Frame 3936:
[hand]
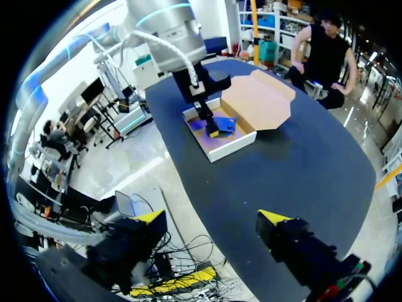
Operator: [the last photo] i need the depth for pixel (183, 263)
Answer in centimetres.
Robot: roughly 72.9 cm
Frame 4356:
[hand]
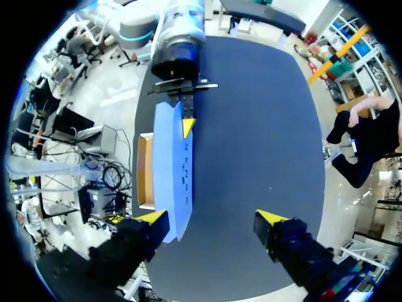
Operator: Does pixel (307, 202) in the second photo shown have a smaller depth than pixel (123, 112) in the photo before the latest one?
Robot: yes
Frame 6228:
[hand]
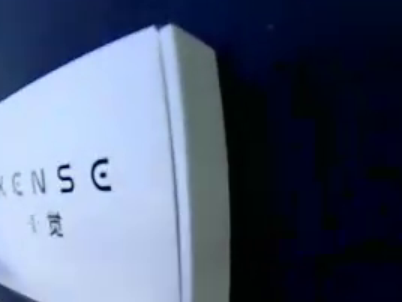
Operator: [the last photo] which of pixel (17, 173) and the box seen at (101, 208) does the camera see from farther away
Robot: pixel (17, 173)
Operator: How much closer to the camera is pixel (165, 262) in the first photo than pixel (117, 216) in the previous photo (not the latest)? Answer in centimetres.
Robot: 20.2 cm
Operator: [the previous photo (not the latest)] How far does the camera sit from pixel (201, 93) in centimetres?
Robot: roughly 37.7 cm
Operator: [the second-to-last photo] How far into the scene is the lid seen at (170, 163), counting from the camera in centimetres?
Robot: roughly 17.7 cm
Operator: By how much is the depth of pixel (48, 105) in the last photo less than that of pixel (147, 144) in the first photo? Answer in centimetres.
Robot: 133.4 cm
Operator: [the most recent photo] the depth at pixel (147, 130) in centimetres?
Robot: roughly 12.0 cm
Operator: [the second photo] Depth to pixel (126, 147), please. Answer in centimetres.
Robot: roughly 99.6 cm
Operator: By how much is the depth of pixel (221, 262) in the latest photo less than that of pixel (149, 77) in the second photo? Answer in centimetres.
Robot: 23.9 cm
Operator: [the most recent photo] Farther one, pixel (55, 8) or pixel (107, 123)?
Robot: pixel (55, 8)
